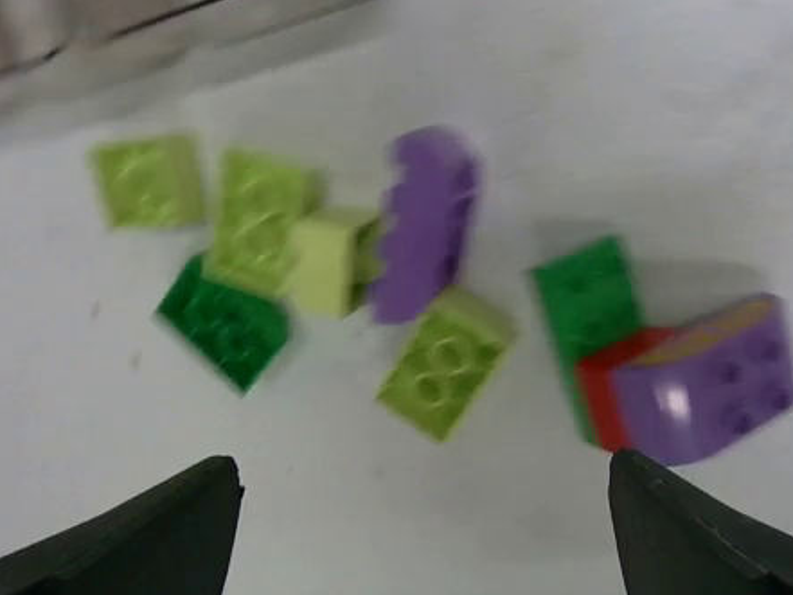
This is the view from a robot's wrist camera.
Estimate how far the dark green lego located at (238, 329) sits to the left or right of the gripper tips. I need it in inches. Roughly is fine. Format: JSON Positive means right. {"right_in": -3}
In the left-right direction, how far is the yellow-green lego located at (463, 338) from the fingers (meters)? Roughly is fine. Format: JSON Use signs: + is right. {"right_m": 0.01}
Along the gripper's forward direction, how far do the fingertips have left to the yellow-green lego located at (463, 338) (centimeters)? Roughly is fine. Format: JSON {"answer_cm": 8}
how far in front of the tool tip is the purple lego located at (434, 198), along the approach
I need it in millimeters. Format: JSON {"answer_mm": 97}
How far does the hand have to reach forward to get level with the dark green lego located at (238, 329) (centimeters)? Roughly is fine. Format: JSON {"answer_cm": 10}
